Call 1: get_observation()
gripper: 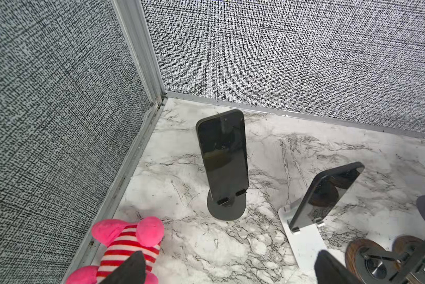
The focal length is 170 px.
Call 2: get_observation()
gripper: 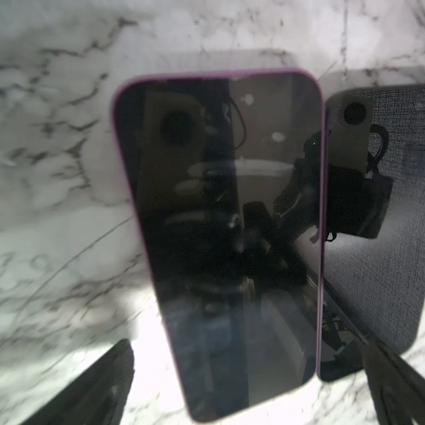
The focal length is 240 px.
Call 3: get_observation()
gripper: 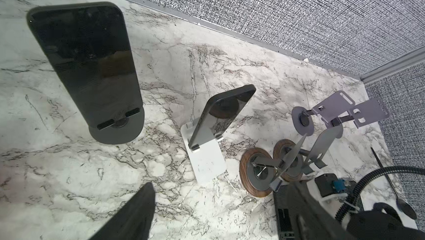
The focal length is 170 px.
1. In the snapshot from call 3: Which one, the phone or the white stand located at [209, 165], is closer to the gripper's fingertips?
The phone.
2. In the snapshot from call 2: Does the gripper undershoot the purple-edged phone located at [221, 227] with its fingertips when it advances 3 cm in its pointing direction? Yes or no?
No.
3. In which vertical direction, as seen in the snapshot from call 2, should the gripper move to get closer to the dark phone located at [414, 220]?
Up.
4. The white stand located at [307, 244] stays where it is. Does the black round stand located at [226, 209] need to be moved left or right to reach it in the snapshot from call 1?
Right.
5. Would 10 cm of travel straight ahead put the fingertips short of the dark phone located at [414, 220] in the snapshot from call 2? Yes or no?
No.
